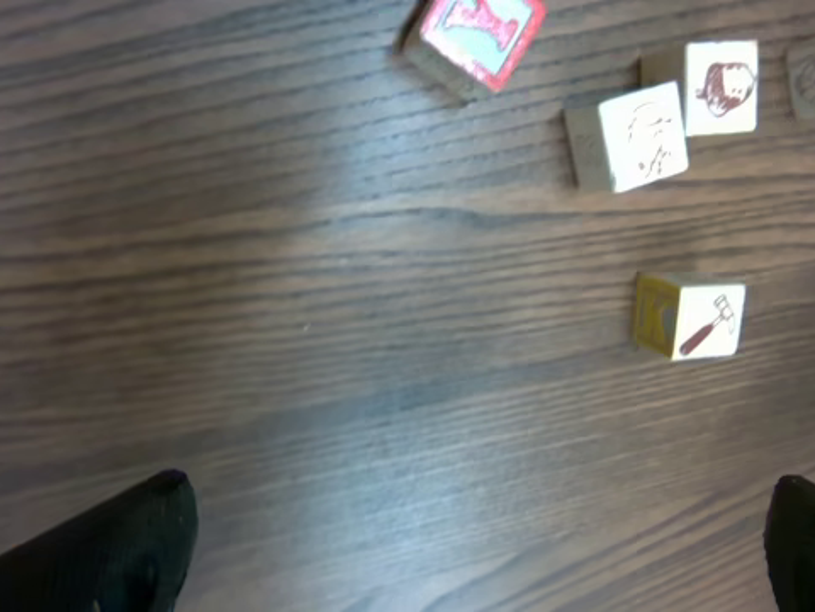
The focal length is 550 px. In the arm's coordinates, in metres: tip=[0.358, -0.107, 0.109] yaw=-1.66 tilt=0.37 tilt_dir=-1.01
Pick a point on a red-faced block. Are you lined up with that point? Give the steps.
Red-faced block: pixel (471, 36)
Spot straight below the gripper: (378, 325)
Gap right in the picture: about 0.026 m
Gap up in the picture: about 0.094 m
Picture right, in the arm's axes = (cos(yaw), sin(yaw)) = (cos(-1.66), sin(-1.66)) = (-0.089, -0.996)
Picture up, in the arm's axes = (-sin(yaw), cos(yaw)) = (0.996, -0.089)
Move = gap right * picture right + gap up * picture up = 0.026 * (-0.089, -0.996) + 0.094 * (0.996, -0.089) = (0.091, -0.034) m
Target = tip + move = (0.358, -0.107) + (0.091, -0.034) = (0.449, -0.141) m
Distance to move = sqrt(0.091^2 + (-0.034)^2) = 0.097 m
Lined up (within 0.02 m)? 0.097 >= 0.02, so no
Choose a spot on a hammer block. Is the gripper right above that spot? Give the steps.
Hammer block: pixel (690, 305)
Spot straight below the gripper: (378, 325)
Gap right in the picture: about 0.114 m
Gap up in the picture: about 0.007 m
Picture right, in the arm's axes = (cos(yaw), sin(yaw)) = (cos(-1.66), sin(-1.66)) = (-0.089, -0.996)
Picture up, in the arm's axes = (-sin(yaw), cos(yaw)) = (0.996, -0.089)
Move = gap right * picture right + gap up * picture up = 0.114 * (-0.089, -0.996) + 0.007 * (0.996, -0.089) = (-0.003, -0.114) m
Target = tip + move = (0.358, -0.107) + (-0.003, -0.114) = (0.355, -0.221) m
Distance to move = sqrt((-0.003)^2 + (-0.114)^2) = 0.114 m
Lined up (within 0.02 m)? 0.114 >= 0.02, so no
